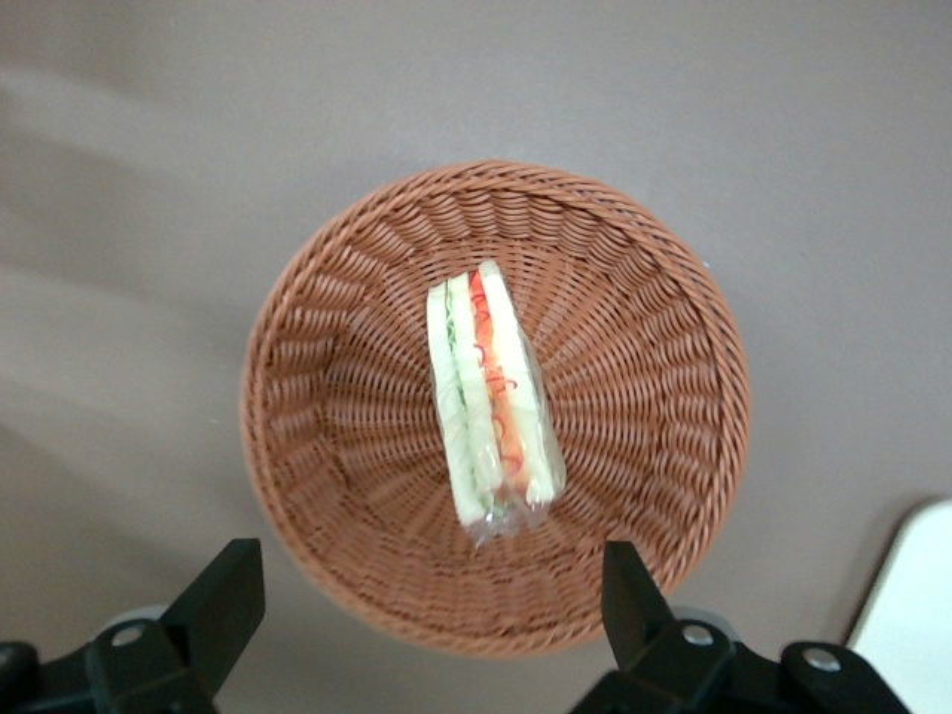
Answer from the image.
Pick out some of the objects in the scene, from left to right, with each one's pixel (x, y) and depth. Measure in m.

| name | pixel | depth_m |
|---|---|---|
| wrapped sandwich | [505, 461] | 0.267 |
| brown wicker basket | [641, 354] | 0.363 |
| white rectangular object | [903, 629] | 0.399 |

